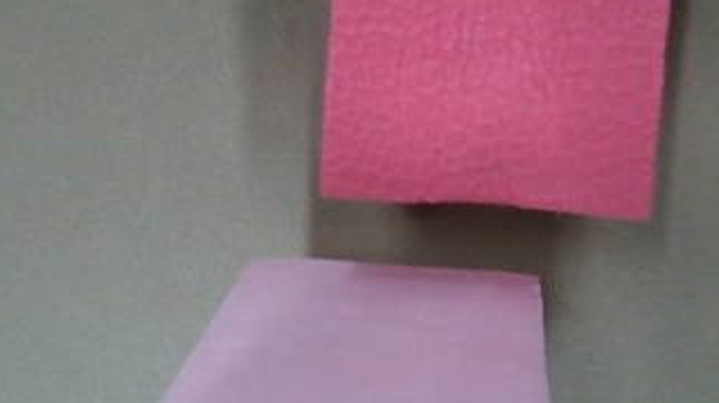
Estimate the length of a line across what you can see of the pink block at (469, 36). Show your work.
Real span ≈ 5.9 cm
Edge pixels: (332, 29), (663, 47)
Span in the image = √((663 - 332)² + (47 - 29)²) = 331 px
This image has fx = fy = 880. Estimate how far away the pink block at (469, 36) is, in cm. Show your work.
Depth = focal length · real span / span in the image = 880 · 5.9 / 331 = 15.7 cm
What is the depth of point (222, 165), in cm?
21.5
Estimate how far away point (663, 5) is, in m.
0.155
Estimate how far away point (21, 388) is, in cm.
22.6
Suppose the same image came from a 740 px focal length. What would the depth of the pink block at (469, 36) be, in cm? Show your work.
Depth = focal length · real span / span in the image = 740 · 5.9 / 331 = 13.2 cm
